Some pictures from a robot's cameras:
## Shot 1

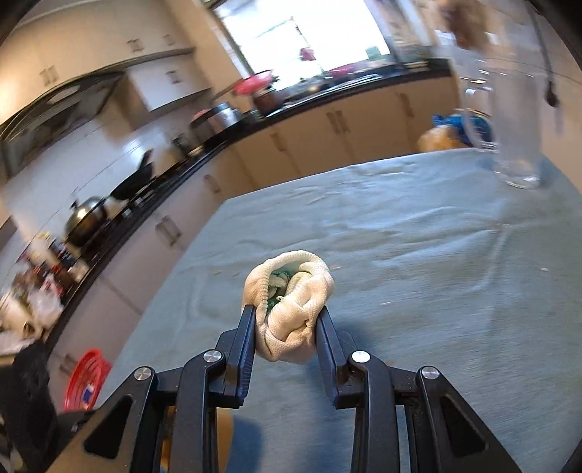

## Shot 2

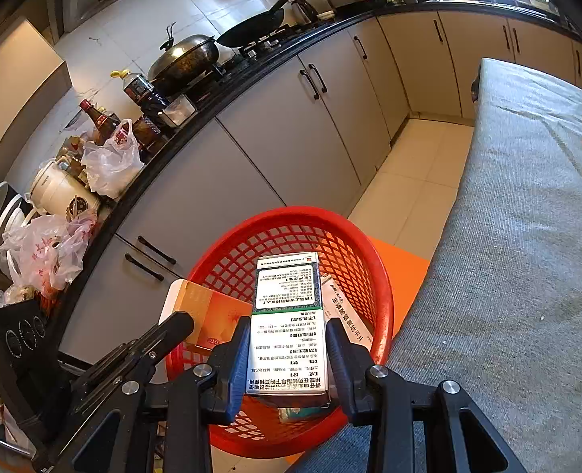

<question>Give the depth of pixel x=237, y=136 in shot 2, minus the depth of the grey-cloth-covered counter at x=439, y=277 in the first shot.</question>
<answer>463mm</answer>
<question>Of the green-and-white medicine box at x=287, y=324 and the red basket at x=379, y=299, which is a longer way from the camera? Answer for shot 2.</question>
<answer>The red basket</answer>
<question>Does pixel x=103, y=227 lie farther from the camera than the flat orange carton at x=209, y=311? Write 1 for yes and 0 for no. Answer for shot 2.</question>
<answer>1</answer>
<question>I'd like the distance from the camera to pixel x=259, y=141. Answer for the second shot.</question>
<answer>694mm</answer>
